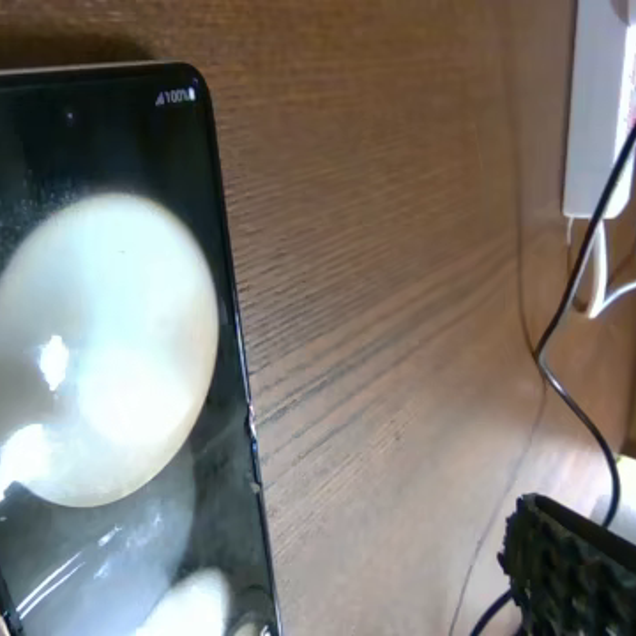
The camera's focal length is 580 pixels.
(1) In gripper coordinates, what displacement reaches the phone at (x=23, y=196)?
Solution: 0.033 m to the left, then 0.051 m up, then 0.015 m forward
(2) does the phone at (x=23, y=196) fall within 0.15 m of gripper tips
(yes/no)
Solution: Yes
